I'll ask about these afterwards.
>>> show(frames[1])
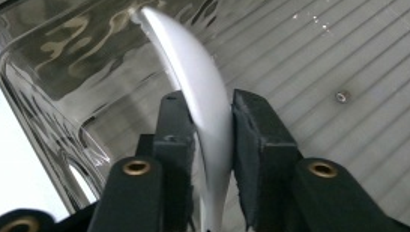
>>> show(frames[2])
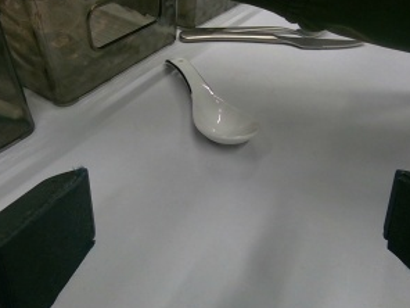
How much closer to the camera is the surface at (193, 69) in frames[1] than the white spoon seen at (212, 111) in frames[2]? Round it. 13 cm
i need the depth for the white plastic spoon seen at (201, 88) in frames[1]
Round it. 9 cm
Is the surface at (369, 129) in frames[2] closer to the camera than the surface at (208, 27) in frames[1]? No
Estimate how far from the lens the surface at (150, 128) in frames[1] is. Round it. 18 cm
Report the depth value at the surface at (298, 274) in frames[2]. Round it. 16 cm
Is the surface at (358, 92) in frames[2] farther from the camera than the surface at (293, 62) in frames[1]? Yes
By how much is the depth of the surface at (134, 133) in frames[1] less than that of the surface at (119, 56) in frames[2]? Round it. 7 cm
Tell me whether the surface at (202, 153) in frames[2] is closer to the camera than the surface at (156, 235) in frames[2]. No
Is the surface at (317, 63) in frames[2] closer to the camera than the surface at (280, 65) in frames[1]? No
